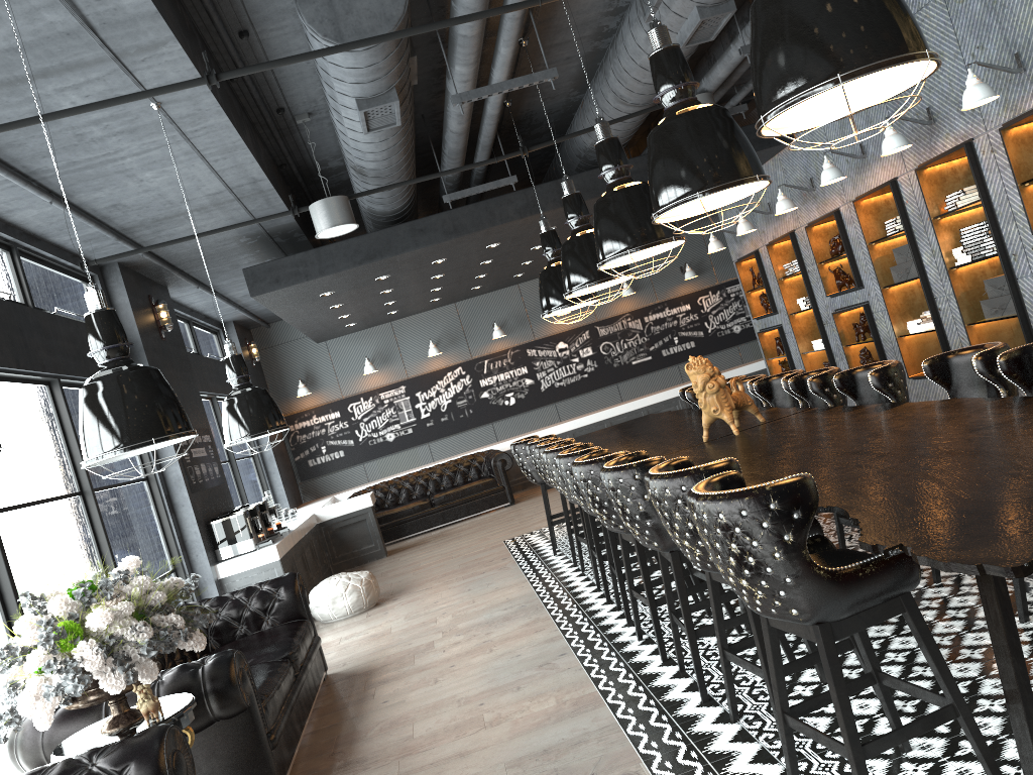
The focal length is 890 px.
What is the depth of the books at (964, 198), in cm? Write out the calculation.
Opposite edges: (945, 203), (978, 192)
Real span ≈ 28.4 cm
Apparent span = √((978 - 945)² + (203 - 192)²) = 35 px
Distance = focal length · real span / apparent span = 890 · 28.4 / 35 = 722.2 cm
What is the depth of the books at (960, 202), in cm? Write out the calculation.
Opposite edges: (945, 207), (978, 195)
Real span ≈ 29.5 cm
Apparent span = √((978 - 945)² + (207 - 195)²) = 35 px
Distance = focal length · real span / apparent span = 890 · 29.5 / 35 = 750.1 cm
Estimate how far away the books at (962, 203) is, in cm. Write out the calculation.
Opposite edges: (944, 201), (980, 201)
Real span ≈ 29.4 cm
Apparent span = 980 - 944 = 36 px
Distance = focal length · real span / apparent span = 890 · 29.4 / 36 = 726.8 cm
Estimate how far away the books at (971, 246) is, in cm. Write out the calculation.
Opposite edges: (959, 246), (985, 246)
Real span ≈ 21.5 cm
Apparent span = 985 - 959 = 26 px
Distance = focal length · real span / apparent span = 890 · 21.5 / 26 = 736.0 cm
